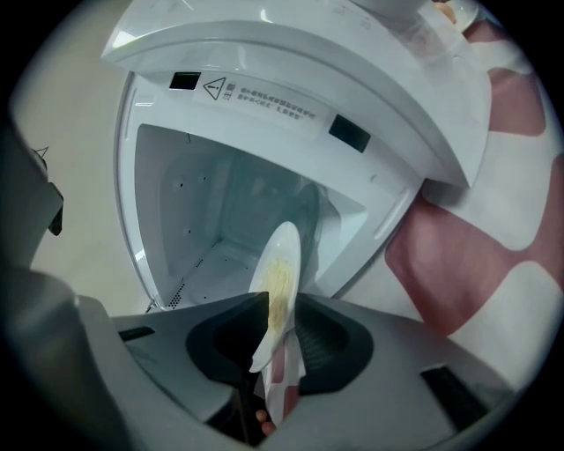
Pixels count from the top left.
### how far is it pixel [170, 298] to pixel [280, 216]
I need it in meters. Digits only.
0.31

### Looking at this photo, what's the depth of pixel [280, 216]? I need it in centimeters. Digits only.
35

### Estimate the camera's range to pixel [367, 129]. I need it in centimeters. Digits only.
5

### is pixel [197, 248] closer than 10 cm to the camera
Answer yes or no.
No

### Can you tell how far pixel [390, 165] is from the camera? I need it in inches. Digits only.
2

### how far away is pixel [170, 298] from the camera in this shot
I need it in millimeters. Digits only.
188

